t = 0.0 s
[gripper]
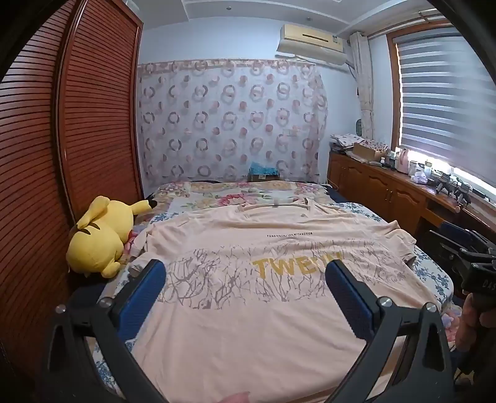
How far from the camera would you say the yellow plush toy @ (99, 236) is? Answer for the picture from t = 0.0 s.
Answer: 546 mm
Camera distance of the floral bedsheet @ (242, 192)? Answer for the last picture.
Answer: 1435 mm
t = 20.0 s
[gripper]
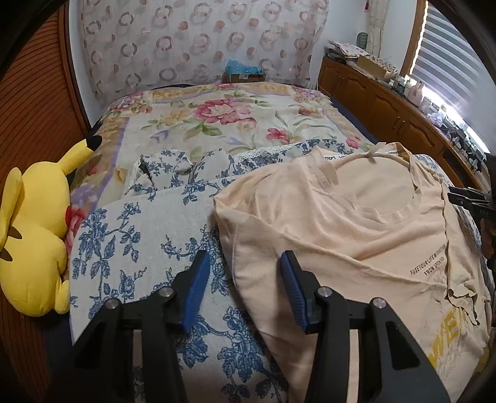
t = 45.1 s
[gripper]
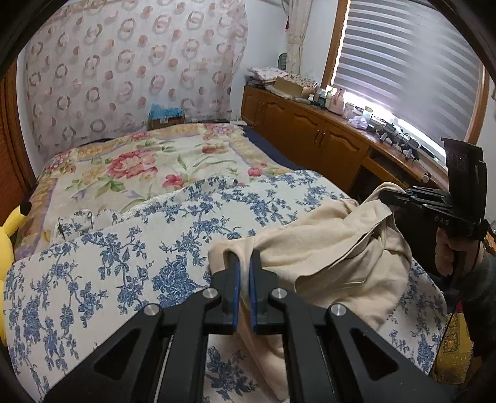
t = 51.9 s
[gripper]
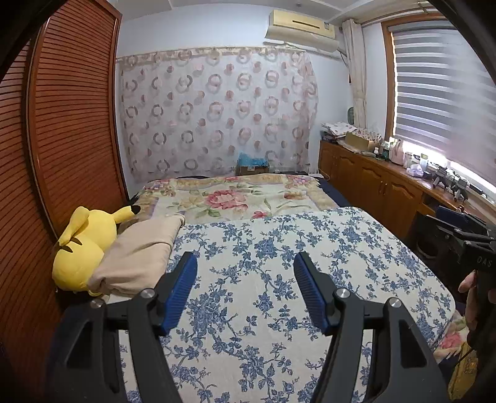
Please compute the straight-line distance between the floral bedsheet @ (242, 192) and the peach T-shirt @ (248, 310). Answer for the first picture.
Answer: 1224 mm
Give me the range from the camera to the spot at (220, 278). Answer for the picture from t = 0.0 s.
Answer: 295 mm
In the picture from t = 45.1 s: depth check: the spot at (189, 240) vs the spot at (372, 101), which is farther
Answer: the spot at (372, 101)
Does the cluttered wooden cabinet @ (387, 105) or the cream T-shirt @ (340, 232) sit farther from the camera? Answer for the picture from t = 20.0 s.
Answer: the cluttered wooden cabinet
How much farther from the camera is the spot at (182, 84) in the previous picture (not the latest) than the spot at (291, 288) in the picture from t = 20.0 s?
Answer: 1406 mm
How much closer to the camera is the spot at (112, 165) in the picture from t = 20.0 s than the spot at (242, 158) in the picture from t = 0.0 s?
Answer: 1742 mm
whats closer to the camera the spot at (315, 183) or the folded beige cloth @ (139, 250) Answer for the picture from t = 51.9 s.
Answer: the folded beige cloth @ (139, 250)
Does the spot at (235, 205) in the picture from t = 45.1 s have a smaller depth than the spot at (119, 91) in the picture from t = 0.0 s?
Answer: yes
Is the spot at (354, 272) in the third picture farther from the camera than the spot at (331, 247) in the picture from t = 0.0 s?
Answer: no
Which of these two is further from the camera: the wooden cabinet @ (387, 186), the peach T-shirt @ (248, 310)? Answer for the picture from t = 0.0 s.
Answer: the wooden cabinet
